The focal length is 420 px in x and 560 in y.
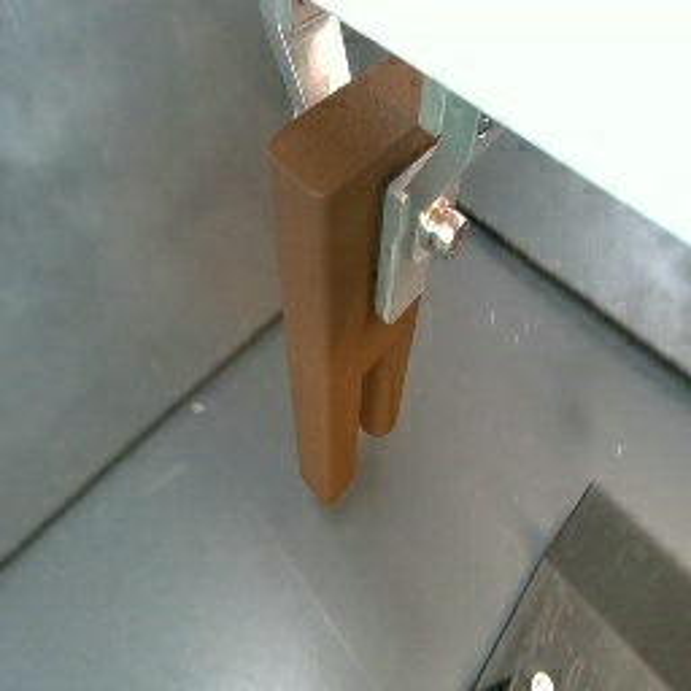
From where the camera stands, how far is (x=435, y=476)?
26.0 centimetres

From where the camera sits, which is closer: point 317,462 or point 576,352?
point 317,462

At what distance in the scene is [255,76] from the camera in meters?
0.29

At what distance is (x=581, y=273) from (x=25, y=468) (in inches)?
14.88

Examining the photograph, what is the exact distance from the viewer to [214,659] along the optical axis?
216 millimetres

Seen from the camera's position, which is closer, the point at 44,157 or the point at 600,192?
the point at 44,157

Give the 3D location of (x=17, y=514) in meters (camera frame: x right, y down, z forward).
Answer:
(-0.180, 0.070, 0.235)

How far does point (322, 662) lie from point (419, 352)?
16.2 centimetres

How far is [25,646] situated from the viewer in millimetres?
220

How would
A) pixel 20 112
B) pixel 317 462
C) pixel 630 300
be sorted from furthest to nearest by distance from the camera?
pixel 630 300, pixel 20 112, pixel 317 462

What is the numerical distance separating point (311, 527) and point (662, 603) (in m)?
0.18

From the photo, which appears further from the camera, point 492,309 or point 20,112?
point 492,309

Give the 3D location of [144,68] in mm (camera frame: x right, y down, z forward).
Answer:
(-119, -130, 259)

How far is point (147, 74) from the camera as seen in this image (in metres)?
0.26

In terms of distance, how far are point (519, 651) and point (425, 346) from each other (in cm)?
15.2

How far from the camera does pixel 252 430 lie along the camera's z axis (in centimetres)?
27.6

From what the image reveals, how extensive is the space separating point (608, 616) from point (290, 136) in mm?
233

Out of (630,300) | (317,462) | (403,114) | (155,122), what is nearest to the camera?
(403,114)

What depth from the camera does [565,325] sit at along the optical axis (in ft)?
1.02

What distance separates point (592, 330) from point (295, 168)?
282mm

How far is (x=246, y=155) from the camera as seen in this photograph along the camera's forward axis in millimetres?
294

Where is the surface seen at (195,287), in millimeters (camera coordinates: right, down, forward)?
(-94, -30, 280)

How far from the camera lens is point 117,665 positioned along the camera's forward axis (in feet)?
0.71
